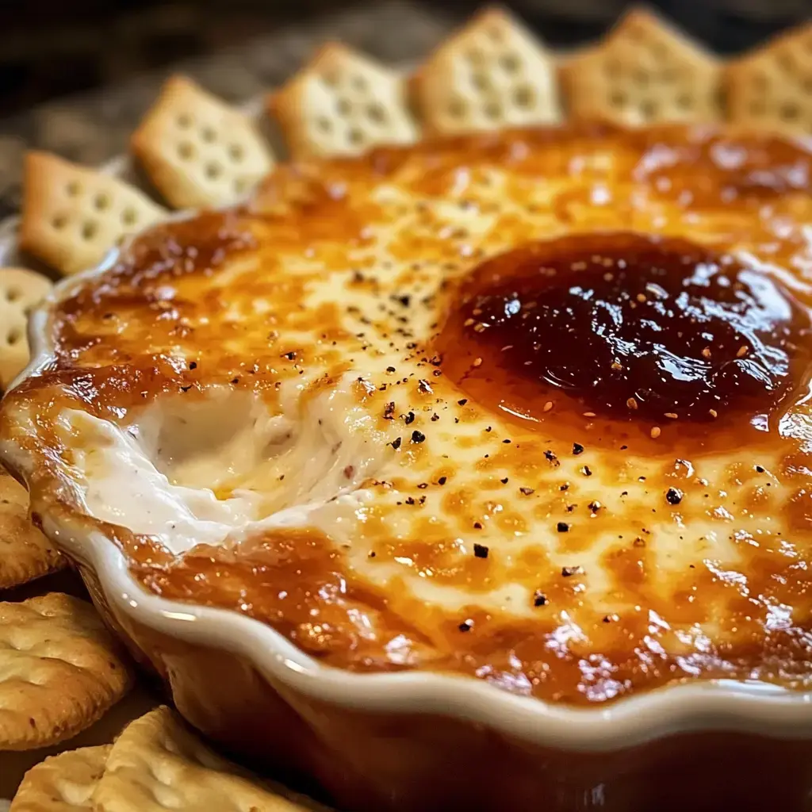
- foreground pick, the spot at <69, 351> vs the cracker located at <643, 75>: the spot at <69, 351>
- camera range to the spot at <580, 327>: 33.1 cm
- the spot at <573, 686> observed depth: 28.2 cm
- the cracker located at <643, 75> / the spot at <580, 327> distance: 15.3 cm
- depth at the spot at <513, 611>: 29.1 cm
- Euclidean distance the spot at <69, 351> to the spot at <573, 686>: 14.0 cm
